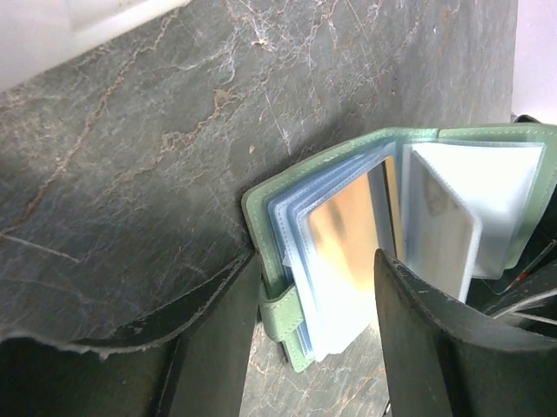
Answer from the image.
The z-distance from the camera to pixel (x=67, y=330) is 4.1 inches.
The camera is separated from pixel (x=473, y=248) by 5.4 inches.
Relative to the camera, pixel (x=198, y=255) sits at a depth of 5.3 inches.
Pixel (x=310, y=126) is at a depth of 6.5 inches.
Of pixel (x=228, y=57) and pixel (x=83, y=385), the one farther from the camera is pixel (x=228, y=57).
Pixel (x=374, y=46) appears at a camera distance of 7.6 inches.
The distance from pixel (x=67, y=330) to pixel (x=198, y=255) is 1.7 inches.
